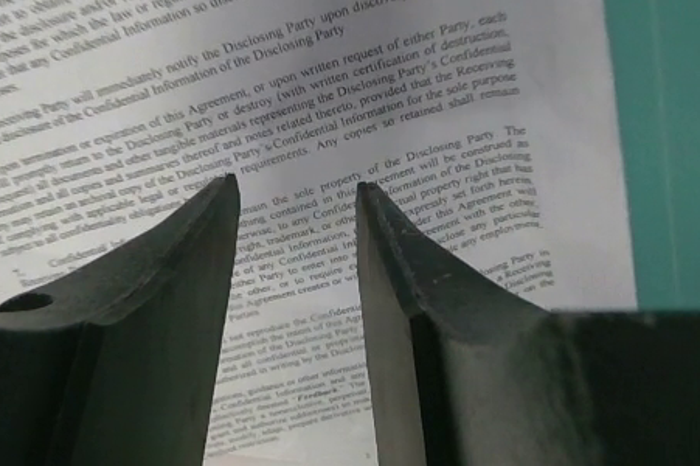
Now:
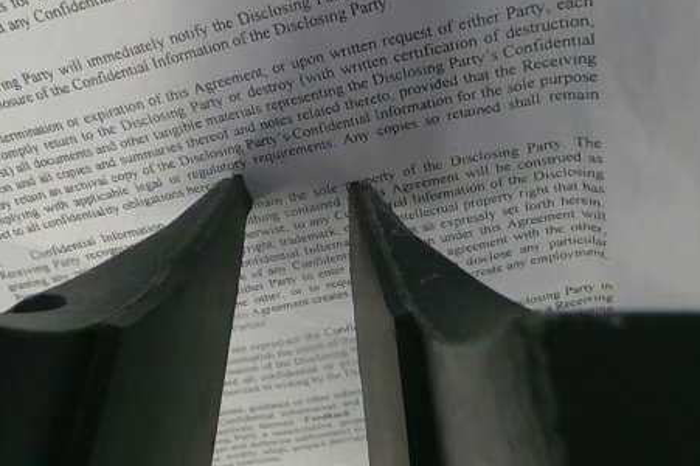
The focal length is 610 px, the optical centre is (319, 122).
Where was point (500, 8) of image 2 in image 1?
[435, 26]
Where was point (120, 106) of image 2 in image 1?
[125, 129]
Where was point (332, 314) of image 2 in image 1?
[317, 302]
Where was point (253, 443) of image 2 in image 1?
[253, 425]
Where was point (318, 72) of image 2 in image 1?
[292, 88]
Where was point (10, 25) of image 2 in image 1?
[32, 64]
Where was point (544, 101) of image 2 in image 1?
[476, 99]
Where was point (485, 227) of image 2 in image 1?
[440, 212]
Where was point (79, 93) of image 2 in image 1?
[90, 119]
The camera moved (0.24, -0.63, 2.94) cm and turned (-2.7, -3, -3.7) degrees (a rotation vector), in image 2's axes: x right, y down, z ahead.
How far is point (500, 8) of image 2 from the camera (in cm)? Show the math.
Same point in image 1: (435, 26)
Lens distortion: small
Corrected for the turn = (435, 26) rotated by (2.7, 3, 3.7) degrees = (477, 4)
Parallax in x = 477 - 500 = -23 px
Pixels from centre = 477 - 319 = 158 px
Depth = (focal length * move right - pixels from centre * move ahead) / parallax = (610 * 0.24 - 158 * 2.94) / (-23) = (146.4 - 464.52) / (-23) = -318.12 / (-23) = 13.8 cm
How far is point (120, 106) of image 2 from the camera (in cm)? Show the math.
Same point in image 1: (125, 129)
Lens distortion: small
Corrected for the turn = (125, 129) rotated by (2.7, 3, 3.7) degrees = (160, 89)
Parallax in x = 160 - 120 = 40 px
Pixels from centre = 160 - 319 = -159 px
Depth = (focal length * move right - pixels from centre * move ahead) / parallax = (610 * 0.24 - (-159) * 2.94) / 40 = (146.4 - (-467.46)) / 40 = 613.86 / 40 = 15.3 cm
